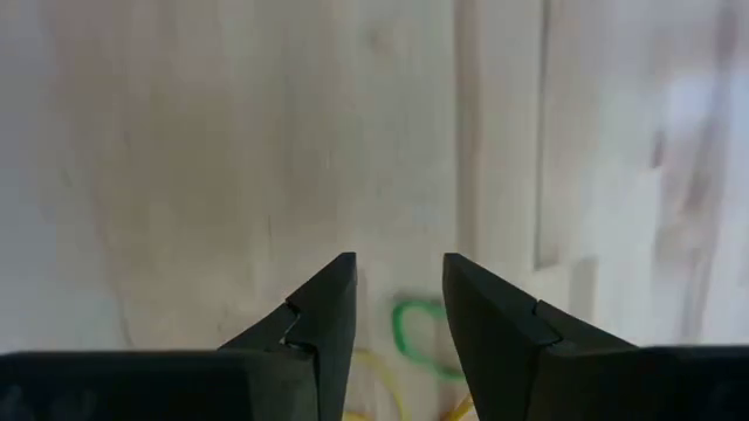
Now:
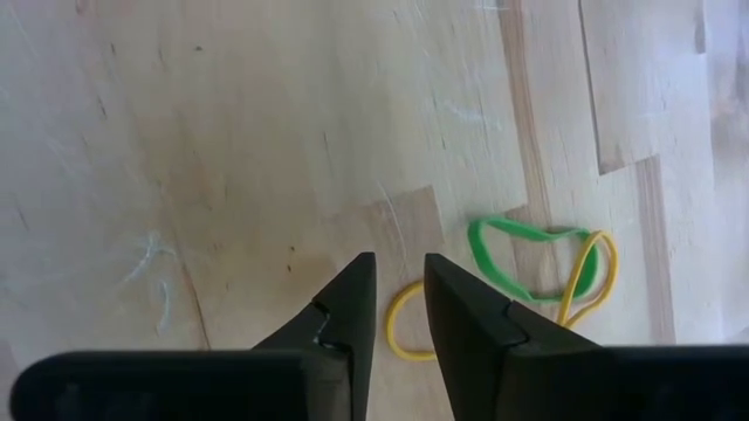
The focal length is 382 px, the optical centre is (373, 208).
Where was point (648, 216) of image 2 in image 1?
[577, 311]
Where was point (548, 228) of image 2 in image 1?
hidden
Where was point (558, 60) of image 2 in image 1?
[510, 165]
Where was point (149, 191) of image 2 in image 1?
[99, 250]
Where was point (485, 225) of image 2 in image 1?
[410, 306]
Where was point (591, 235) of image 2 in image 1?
hidden
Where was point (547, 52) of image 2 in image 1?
[500, 156]
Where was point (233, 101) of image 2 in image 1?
[188, 180]
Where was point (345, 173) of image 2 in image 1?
[284, 251]
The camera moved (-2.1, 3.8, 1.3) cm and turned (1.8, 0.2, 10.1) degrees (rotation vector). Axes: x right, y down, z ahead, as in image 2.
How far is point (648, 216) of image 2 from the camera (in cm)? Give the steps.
In image 1: (577, 311)
Lens distortion: small
Corrected for the turn = (577, 311) rotated by (-1.8, -0.2, -10.1) degrees = (593, 286)
Parallax in y = 286 − 216 = 70 px
Pixels from centre = 286 − 208 = 78 px
Depth = (focal length × move down − pixels from centre × move ahead) / parallax = (382 × 3.8 − 78 × 1.3) / 70 = (1451.6 − 101.4) / 70 = 1350.2 / 70 = 19.3 cm
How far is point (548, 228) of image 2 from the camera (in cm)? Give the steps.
In image 1: hidden, so can't triangulate
Depth by eye ≈ 16.6 cm
